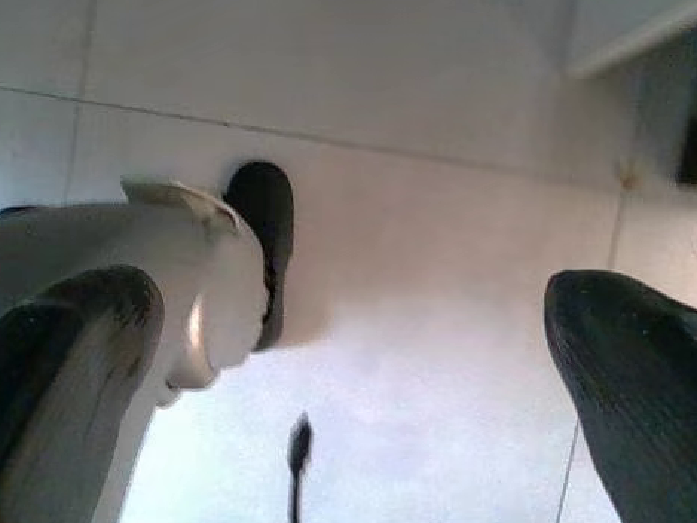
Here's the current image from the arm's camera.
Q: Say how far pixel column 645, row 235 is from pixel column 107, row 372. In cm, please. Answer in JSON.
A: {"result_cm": 62.6}
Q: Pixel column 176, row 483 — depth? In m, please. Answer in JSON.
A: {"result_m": 0.653}
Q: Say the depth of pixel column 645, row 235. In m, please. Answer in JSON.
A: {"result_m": 0.612}
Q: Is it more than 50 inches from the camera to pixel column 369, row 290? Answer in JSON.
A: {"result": false}
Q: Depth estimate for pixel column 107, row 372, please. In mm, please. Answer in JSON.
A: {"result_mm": 84}
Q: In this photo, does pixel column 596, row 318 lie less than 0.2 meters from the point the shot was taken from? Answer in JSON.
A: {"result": true}
